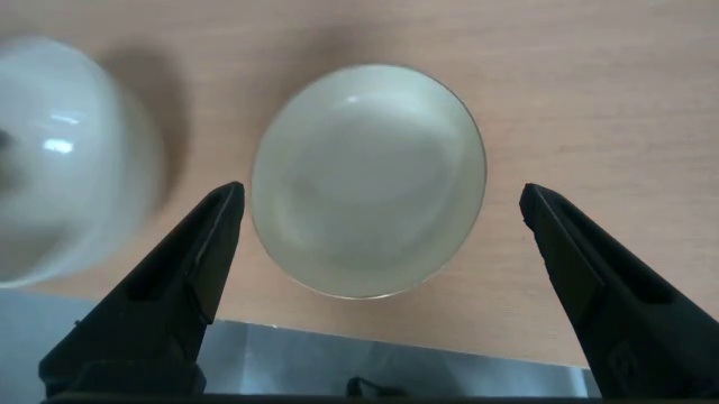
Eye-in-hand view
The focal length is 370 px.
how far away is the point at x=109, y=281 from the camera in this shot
327 mm

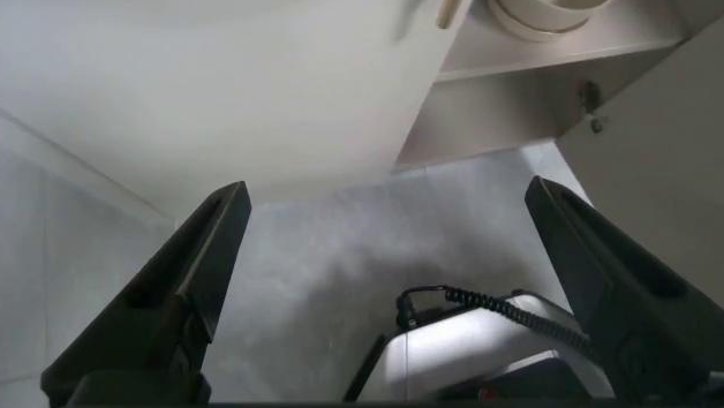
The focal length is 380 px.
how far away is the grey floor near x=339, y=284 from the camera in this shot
740 mm

